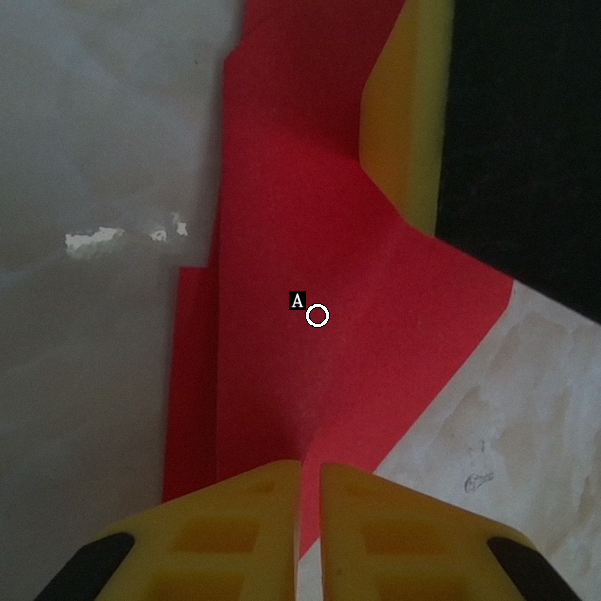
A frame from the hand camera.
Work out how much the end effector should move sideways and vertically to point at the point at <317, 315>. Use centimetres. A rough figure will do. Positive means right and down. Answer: [0, -2]
